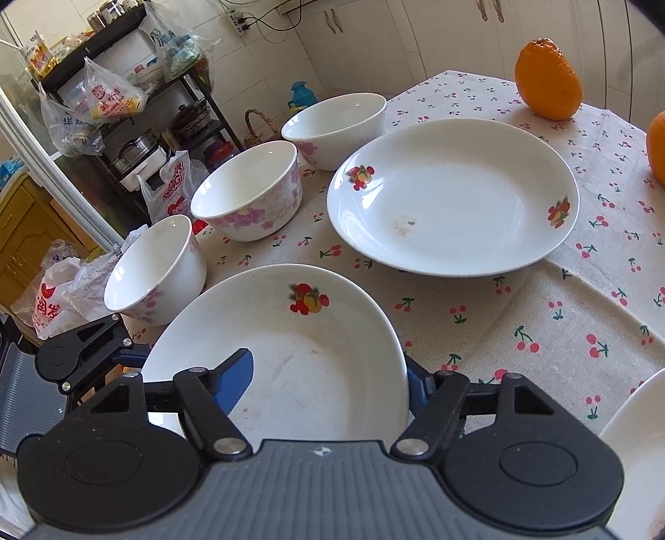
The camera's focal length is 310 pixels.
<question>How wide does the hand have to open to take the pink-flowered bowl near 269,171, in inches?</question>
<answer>3.4</answer>
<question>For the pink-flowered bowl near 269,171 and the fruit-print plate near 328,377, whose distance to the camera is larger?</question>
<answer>pink-flowered bowl</answer>
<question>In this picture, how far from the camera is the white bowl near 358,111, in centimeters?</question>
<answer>29.2</answer>
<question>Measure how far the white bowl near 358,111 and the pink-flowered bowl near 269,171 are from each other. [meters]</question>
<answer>0.117</answer>
